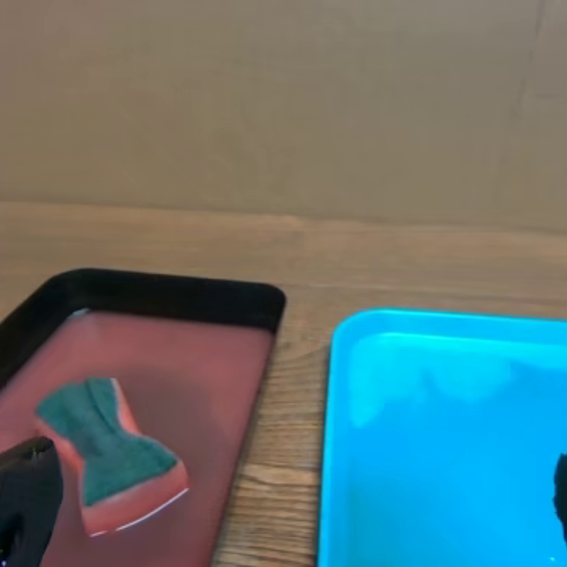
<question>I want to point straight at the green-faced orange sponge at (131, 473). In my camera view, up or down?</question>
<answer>Down, in the camera frame.</answer>
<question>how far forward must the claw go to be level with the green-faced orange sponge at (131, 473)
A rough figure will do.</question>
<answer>12 centimeters in the pointing direction.</answer>
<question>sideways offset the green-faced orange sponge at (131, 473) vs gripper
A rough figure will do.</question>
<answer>9 centimeters to the left or so.</answer>
